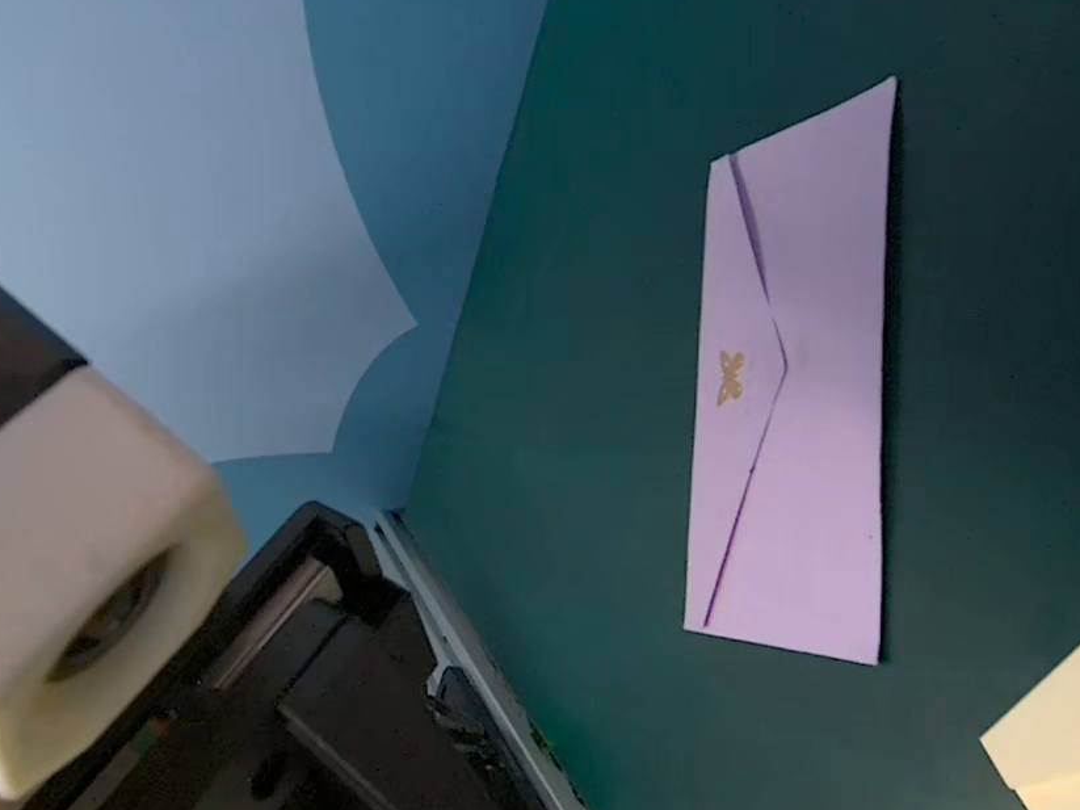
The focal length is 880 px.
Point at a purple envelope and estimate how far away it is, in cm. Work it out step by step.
Location: (786, 562)
Opposite edges: (782, 646), (796, 125)
Size in the image = √((796 − 782)² + (646 − 125)²) = 521 px
Real size ≈ 21.8 cm
Depth = focal length × real size ÷ size in the image = 880 × 21.8 ÷ 521 = 36.8 cm
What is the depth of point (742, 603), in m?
0.385
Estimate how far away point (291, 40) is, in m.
0.642
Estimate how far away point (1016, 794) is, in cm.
27.0
